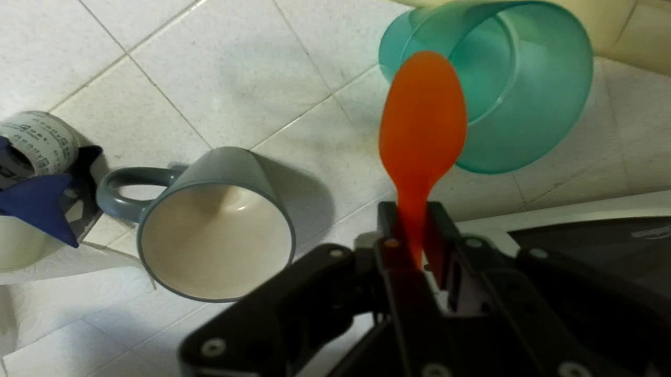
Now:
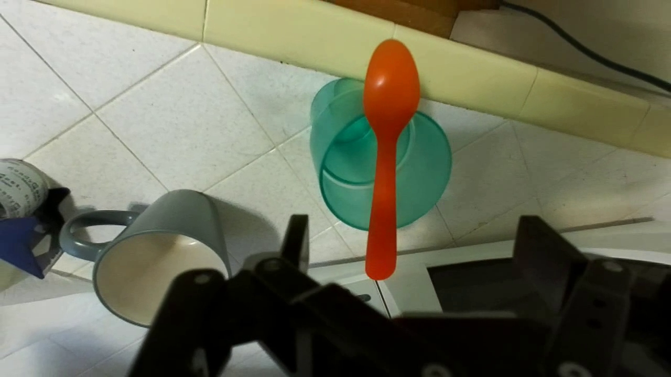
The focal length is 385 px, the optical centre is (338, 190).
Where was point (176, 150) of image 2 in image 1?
[220, 98]
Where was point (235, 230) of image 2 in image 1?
[284, 194]
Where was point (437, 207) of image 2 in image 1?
hidden
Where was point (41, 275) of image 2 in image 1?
[75, 244]
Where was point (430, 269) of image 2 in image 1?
[511, 233]
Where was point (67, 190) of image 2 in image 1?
[99, 149]
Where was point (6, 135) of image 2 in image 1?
[29, 82]
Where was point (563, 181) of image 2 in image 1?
[653, 132]
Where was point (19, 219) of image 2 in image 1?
[49, 176]
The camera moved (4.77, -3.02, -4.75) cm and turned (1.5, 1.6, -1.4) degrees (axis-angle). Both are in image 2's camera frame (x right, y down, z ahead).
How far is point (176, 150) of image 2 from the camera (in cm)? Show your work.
Match in image 1: (220, 98)
Lens distortion: small
Corrected for the turn = (220, 98) rotated by (-1.5, -1.6, 1.4) degrees = (211, 105)
Disparity in y = 105 − 150 = -45 px
Pixels from centre = 105 − 190 = -85 px
Depth = (focal length × move down − pixels from centre × move ahead) / disparity = (385 × (-3.02) − (-85) × (-4.75)) / (-45) = (-1162.7 − 403.75) / (-45) = -1566.45 / (-45) = 34.8 cm
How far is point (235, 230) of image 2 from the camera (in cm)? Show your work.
Match in image 1: (284, 194)
Lens distortion: small
Corrected for the turn = (284, 194) rotated by (-1.5, -1.6, 1.4) degrees = (273, 203)
Disparity in x = 273 − 235 = 38 px
Pixels from centre = 273 − 338 = -65 px
Depth = (focal length × move right − pixels from centre × move ahead) / disparity = (385 × 4.77 − (-65) × (-4.75)) / 38 = (1836.45 − 308.75) / 38 = 1527.7 / 38 = 40.2 cm
